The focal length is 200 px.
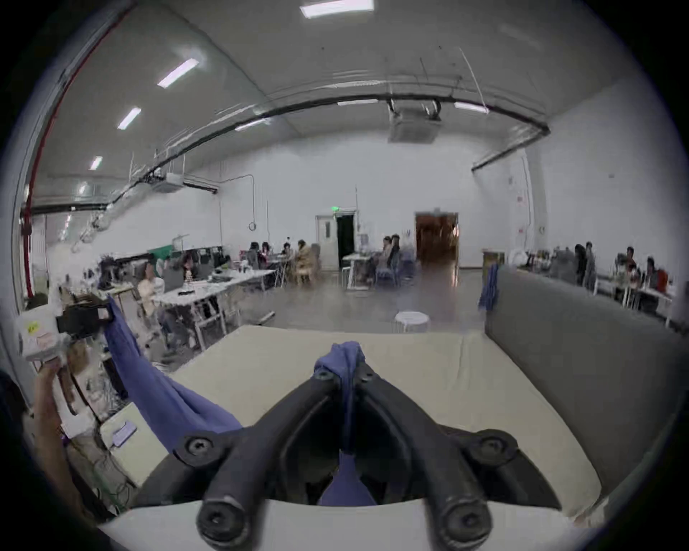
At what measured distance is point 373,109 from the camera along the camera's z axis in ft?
16.248

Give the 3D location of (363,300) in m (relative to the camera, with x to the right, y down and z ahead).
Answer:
(0.372, 0.488, 3.960)

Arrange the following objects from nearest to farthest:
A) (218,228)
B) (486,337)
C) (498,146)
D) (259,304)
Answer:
(486,337) → (259,304) → (498,146) → (218,228)

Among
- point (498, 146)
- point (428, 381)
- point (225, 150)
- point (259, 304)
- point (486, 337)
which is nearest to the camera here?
point (428, 381)

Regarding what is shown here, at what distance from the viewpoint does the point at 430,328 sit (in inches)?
101.44

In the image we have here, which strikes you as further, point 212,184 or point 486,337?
point 212,184

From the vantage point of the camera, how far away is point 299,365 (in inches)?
42.56

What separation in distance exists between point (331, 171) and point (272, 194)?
2.431 metres

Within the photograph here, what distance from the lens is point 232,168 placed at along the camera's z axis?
23.764 feet

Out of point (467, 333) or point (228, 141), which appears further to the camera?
point (228, 141)

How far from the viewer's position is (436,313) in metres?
3.056

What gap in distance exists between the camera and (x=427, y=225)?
22.445 feet

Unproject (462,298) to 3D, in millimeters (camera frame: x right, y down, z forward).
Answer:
(2386, 470, 3690)

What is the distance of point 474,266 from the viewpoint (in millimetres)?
6551

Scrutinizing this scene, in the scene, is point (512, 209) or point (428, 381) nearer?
point (428, 381)

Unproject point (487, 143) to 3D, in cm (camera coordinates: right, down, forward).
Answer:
(547.0, -506.5, 543.6)

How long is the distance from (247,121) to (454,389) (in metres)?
4.762

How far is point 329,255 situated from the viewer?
7.320m

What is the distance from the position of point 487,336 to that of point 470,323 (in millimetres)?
1606

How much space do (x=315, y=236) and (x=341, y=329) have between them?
202.36 inches

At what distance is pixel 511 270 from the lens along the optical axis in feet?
3.168

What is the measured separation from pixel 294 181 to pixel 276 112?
4.252m

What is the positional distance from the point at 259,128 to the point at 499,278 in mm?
7797
